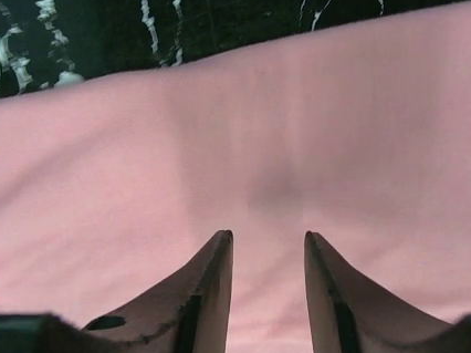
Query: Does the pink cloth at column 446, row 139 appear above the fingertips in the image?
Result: yes
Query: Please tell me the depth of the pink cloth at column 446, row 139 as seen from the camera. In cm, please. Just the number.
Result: 14.3
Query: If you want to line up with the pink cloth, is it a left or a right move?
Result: right
